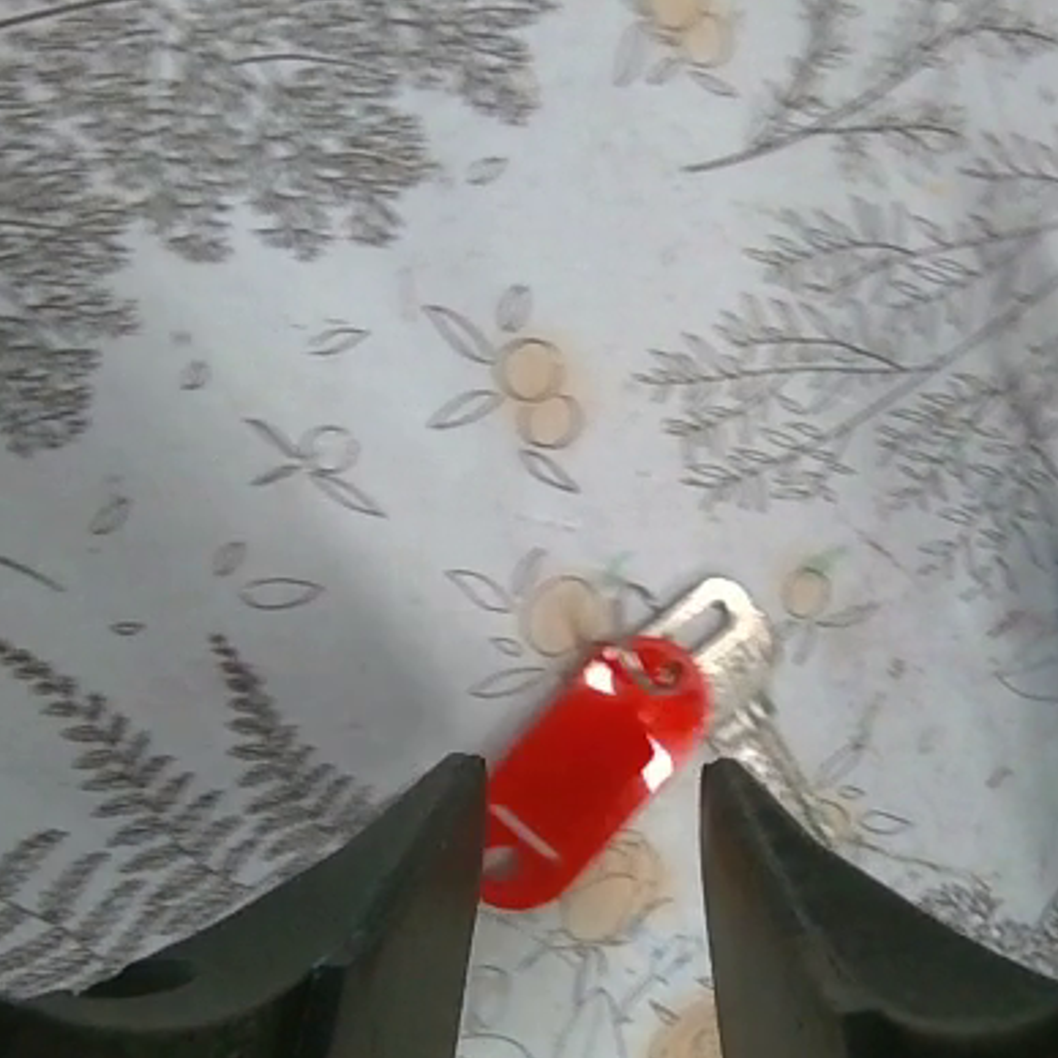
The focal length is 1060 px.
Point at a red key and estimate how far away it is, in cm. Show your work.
Pixel: (625, 723)
Endpoints: (533, 729), (631, 816)
Apparent span = √((631 - 533)² + (816 - 729)²) = 131 px
True span ≈ 2.1 cm
Distance from the camera = focal length × true span / apparent span = 1060 × 2.1 / 131 = 17.0 cm
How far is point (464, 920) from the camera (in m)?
0.13
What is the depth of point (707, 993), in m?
0.18
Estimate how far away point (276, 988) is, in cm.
7.0
